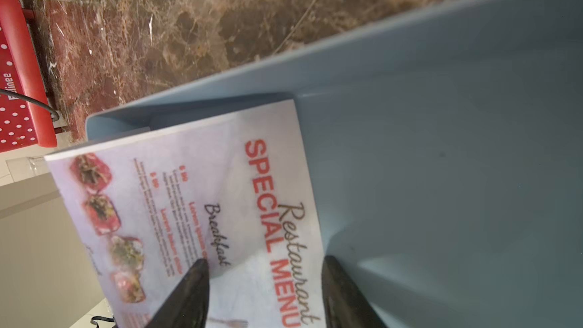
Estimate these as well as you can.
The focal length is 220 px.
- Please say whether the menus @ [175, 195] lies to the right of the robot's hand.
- nope
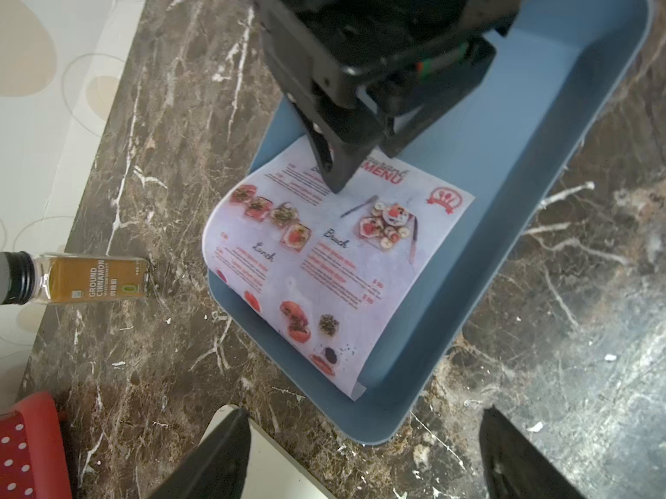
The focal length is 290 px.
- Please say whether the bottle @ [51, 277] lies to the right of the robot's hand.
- nope
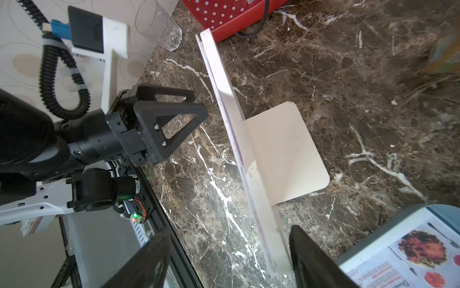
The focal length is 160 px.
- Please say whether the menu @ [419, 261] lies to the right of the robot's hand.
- yep
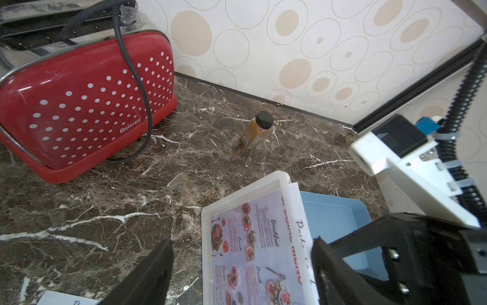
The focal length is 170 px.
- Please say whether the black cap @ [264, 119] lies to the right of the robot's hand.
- yep
